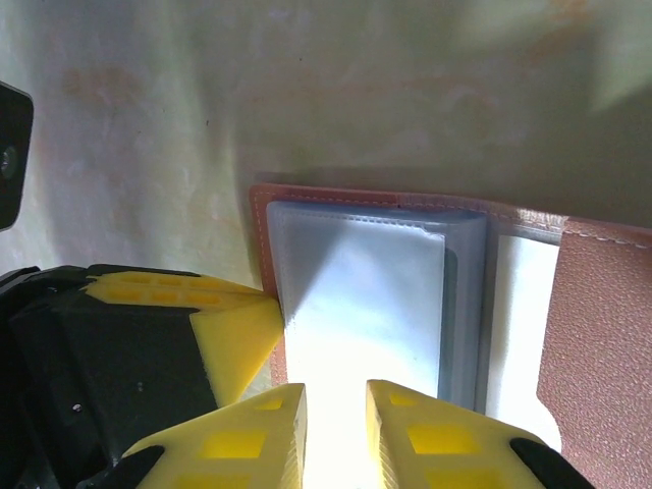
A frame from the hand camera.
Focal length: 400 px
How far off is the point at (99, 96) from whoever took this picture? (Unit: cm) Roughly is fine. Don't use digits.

Nineteen centimetres

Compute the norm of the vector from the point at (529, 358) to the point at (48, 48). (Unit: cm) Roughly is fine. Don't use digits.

Twenty-six centimetres

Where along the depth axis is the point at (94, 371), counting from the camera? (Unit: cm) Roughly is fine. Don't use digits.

Eleven centimetres

